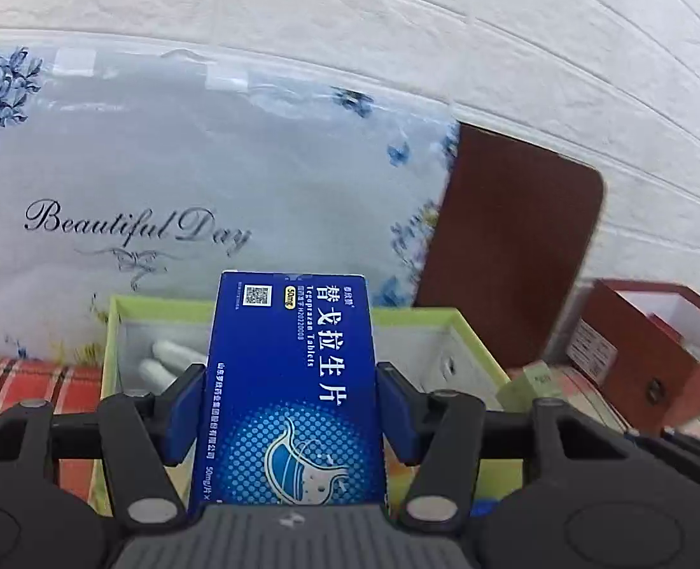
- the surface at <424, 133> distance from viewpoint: 35.7 cm.
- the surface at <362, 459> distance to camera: 12.1 cm.
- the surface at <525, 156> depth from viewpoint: 40.0 cm.
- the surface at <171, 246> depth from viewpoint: 33.5 cm.
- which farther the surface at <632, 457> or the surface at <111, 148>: The surface at <111, 148>.
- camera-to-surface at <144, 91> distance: 27.6 cm.
